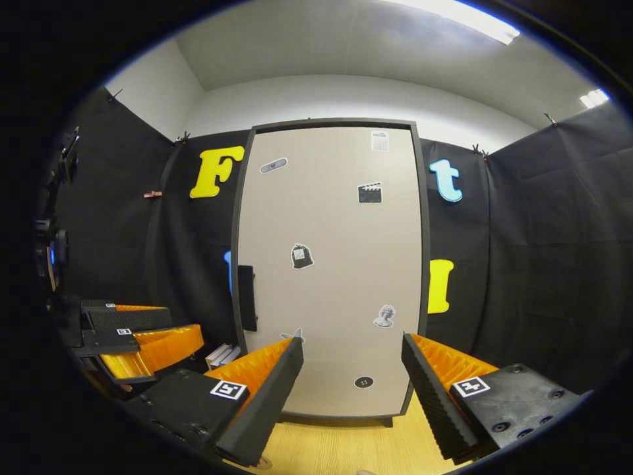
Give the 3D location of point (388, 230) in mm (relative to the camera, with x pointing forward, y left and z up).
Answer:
(353, -125, 14)

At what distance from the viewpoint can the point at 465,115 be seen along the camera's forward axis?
3.391ft

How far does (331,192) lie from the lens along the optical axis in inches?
15.03

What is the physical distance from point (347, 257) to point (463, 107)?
1750 mm

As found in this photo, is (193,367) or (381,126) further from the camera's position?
(193,367)

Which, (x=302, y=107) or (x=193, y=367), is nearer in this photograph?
(x=193, y=367)

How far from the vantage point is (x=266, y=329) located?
378mm

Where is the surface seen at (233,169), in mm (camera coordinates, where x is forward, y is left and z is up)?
(949, 425, 381)

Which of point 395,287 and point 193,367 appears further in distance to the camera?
point 193,367

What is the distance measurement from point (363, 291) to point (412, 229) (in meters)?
0.152

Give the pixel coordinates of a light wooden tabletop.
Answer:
[347, 449]

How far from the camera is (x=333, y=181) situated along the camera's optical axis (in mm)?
384

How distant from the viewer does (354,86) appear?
1101 mm

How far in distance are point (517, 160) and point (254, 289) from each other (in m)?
1.348

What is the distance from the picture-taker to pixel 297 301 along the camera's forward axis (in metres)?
0.372

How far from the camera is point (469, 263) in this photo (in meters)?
0.896

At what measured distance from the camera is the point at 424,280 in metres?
0.331

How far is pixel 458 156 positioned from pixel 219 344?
176.7 cm
